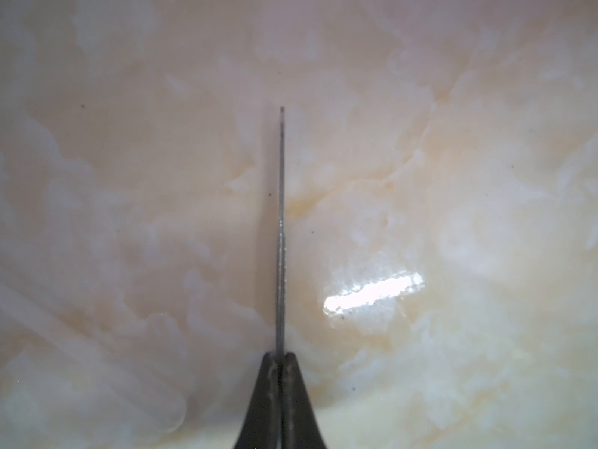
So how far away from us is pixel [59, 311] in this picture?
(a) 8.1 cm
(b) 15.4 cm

(a)

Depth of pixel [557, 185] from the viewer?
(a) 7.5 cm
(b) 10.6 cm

(b)

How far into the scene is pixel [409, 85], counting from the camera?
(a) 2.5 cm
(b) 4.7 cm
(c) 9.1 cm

(c)

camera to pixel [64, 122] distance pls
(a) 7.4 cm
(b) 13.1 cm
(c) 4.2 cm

(a)

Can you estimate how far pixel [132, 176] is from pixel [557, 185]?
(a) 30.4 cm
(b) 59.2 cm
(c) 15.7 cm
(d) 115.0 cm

(c)

